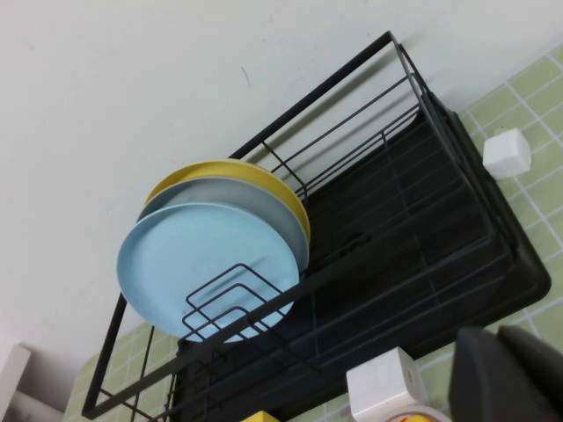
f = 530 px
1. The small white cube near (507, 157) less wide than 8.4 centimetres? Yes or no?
Yes
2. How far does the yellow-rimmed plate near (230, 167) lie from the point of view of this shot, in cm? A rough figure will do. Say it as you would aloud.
Fifty-seven centimetres
